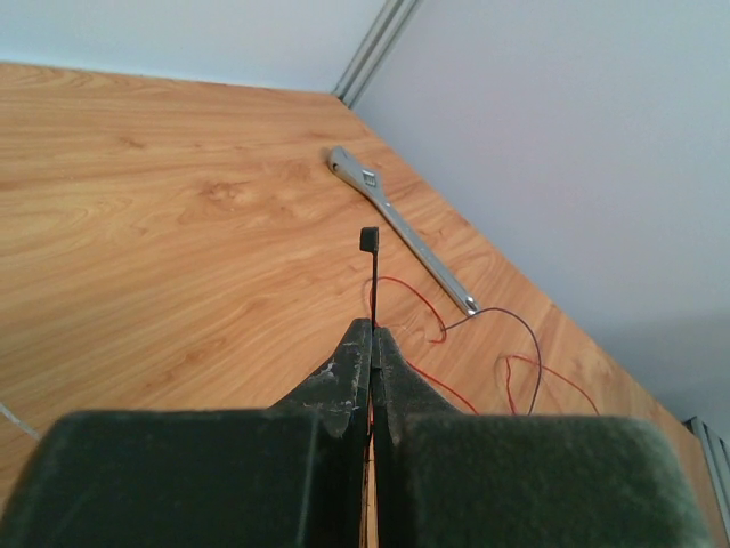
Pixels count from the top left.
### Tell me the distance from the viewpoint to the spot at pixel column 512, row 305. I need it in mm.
around 530 mm

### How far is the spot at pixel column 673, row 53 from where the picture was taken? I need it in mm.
around 534 mm

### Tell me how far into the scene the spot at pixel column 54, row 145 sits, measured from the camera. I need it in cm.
around 28.6 cm

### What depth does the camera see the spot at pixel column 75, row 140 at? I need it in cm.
around 30.0 cm

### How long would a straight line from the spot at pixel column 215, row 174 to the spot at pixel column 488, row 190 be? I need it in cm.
around 44.3 cm

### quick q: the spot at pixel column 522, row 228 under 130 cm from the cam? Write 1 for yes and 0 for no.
1

